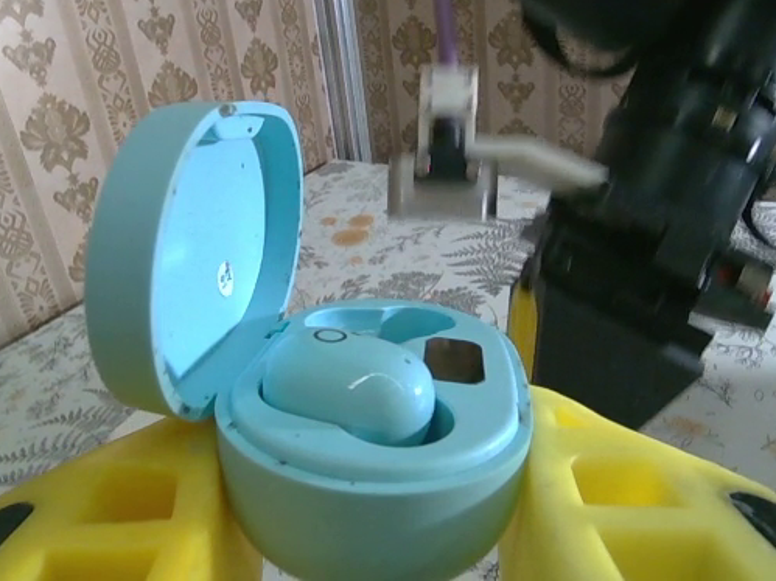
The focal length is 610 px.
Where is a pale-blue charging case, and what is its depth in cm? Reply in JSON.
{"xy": [195, 238], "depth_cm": 8.4}
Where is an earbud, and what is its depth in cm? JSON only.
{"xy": [356, 382], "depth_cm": 6.8}
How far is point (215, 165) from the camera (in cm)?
8.7
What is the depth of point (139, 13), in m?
0.619
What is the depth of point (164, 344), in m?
0.074
